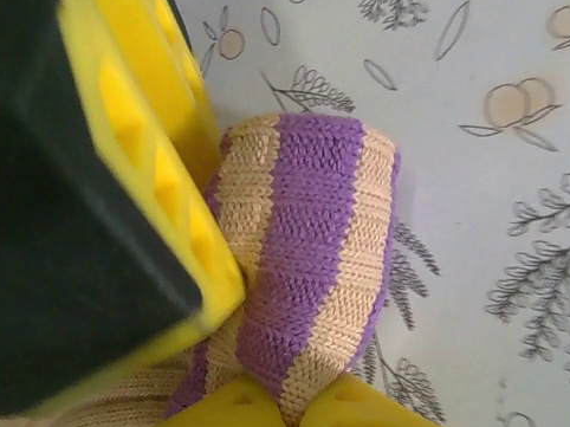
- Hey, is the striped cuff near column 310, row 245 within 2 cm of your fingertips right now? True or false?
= false
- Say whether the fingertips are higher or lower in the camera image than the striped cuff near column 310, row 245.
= lower
